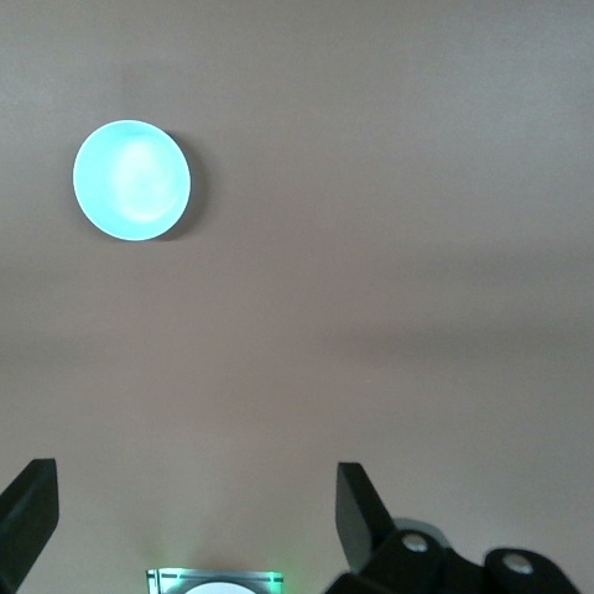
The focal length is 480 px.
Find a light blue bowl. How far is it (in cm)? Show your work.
Position in the image: (131, 181)
Edge pixels: (132, 120), (132, 240)
Apparent size = 240 - 120 = 120 px
Actual size ≈ 12.2 cm
Depth = focal length · actual size / apparent size = 480 · 12.2 / 120 = 48.8 cm
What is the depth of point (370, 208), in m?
0.521
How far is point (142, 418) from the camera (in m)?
0.613
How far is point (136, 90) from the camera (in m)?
0.500
